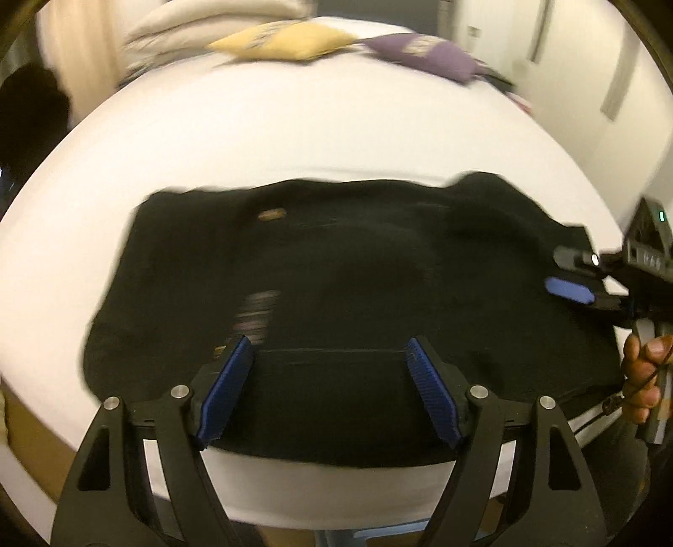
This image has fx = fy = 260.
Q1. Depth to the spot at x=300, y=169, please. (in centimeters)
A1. I'd say 32.1 cm.

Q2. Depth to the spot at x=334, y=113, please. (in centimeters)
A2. I'd say 41.7 cm.

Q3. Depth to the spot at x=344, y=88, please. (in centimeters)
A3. I'd say 49.8 cm.

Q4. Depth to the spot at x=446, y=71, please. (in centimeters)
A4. I'd say 59.0 cm.

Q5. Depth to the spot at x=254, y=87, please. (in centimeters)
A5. I'd say 50.5 cm.

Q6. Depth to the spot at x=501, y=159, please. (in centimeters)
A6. I'd say 38.4 cm.

